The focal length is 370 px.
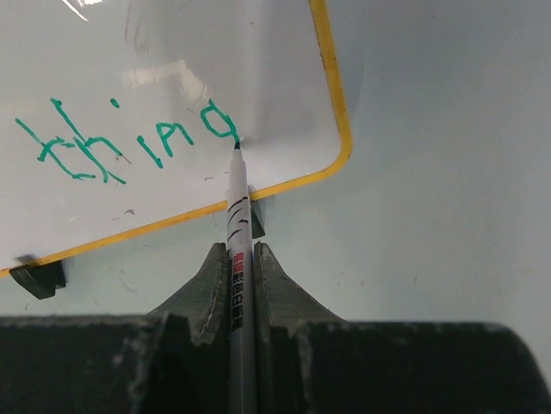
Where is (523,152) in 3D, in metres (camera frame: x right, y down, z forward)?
(0.136, -0.030, 0.214)

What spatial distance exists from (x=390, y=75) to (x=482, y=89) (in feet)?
0.165

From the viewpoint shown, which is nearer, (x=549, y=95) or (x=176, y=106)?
(x=176, y=106)

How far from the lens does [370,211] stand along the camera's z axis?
225 mm

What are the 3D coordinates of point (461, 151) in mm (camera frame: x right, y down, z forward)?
(105, -32, 218)

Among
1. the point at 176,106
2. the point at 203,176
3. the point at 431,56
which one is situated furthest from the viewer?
the point at 431,56

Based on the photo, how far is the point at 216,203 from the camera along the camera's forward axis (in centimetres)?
21.3

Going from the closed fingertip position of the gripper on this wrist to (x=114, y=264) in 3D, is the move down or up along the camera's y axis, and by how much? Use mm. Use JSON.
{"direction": "down", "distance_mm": 22}

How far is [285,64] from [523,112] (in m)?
0.143

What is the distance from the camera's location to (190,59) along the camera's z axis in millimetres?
154

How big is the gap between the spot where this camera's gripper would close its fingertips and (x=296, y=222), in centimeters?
8.7

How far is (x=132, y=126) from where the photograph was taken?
0.570 feet

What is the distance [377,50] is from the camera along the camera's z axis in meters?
0.222

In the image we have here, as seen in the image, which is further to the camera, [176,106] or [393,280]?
[393,280]

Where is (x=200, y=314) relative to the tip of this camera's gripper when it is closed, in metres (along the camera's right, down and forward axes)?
(-0.003, 0.005, -0.072)

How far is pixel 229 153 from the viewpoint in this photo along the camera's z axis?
190 mm

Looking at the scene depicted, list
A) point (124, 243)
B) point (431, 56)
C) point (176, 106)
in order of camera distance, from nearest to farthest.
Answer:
point (176, 106) → point (431, 56) → point (124, 243)

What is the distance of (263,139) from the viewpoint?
186mm

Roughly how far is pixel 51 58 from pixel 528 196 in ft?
0.812

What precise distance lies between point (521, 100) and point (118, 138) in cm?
21.7

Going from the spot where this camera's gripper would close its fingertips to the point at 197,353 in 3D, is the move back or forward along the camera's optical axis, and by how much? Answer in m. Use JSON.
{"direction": "back", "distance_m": 0.108}

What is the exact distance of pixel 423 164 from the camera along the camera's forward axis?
0.221 m

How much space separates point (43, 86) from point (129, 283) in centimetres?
13.9

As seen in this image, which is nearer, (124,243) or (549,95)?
(549,95)

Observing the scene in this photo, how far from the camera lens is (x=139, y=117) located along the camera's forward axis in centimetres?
17.1

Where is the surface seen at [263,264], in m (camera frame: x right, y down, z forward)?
(-0.004, 0.018, 0.114)

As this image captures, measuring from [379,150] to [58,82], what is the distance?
17.3 centimetres
